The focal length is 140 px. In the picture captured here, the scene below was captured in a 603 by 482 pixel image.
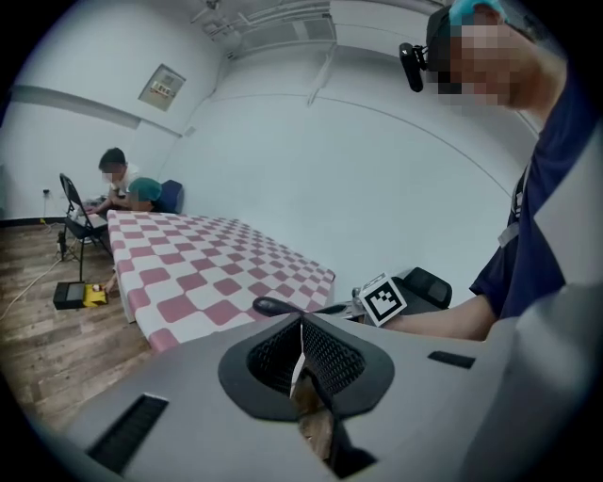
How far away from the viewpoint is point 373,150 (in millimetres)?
885

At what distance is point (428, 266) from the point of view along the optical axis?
83.0 centimetres

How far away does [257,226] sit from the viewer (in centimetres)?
122.4

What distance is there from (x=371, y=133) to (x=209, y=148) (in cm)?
175.6

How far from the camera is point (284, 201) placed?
1127 mm

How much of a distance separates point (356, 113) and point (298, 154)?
2.019ft

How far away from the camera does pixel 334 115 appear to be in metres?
0.94

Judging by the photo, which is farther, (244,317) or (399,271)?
(399,271)

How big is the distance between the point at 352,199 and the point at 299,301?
794 millimetres

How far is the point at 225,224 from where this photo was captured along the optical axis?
3.312 ft

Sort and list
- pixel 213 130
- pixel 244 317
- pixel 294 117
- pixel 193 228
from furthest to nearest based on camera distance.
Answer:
pixel 213 130 > pixel 294 117 > pixel 193 228 > pixel 244 317

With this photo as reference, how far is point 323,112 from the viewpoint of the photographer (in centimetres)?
96.7

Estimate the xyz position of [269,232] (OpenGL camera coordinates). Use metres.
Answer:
(-0.260, 0.076, -1.191)

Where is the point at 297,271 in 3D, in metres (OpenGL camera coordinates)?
(-0.018, -0.173, -0.786)

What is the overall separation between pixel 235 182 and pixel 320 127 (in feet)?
3.06

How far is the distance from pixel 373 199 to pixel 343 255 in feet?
1.52

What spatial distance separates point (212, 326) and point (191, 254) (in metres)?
0.33

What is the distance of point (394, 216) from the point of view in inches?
34.90

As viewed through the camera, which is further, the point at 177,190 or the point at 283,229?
the point at 177,190

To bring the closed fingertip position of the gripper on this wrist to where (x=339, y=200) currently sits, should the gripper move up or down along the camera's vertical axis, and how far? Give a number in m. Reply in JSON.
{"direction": "up", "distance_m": 0.346}

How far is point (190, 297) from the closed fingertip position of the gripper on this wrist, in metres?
0.37

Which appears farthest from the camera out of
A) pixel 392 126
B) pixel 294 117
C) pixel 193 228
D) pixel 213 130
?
pixel 213 130

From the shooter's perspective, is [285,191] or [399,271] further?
[285,191]

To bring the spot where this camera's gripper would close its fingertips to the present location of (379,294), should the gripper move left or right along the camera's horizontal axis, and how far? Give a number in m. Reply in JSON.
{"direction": "right", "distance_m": 0.125}

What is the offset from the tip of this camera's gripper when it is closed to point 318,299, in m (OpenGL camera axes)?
(0.073, -0.206, -0.485)

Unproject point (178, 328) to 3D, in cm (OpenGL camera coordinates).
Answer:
(-25.7, -18.5, -21.6)

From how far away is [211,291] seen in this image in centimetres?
36.9
